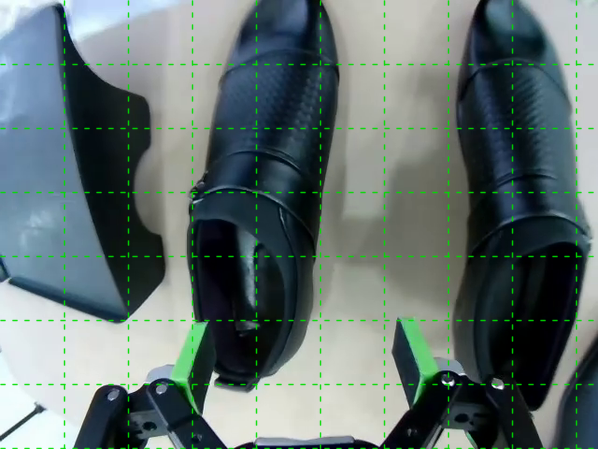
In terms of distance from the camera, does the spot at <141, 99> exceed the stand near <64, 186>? Yes.
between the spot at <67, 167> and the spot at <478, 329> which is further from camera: spot at <67, 167>
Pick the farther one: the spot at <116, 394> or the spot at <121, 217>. spot at <121, 217>
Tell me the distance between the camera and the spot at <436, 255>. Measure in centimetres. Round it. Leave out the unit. 23
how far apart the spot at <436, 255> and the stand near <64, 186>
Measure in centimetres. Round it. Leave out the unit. 27
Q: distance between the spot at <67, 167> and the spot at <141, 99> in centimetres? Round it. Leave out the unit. 9
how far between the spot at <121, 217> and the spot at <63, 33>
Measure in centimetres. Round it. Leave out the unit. 15
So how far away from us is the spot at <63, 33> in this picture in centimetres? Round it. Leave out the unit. 16
